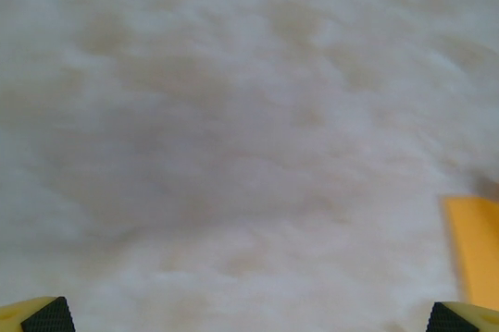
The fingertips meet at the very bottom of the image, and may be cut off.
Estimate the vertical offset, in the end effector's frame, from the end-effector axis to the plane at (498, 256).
Down: 7.1 cm.
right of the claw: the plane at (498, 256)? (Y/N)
Y.
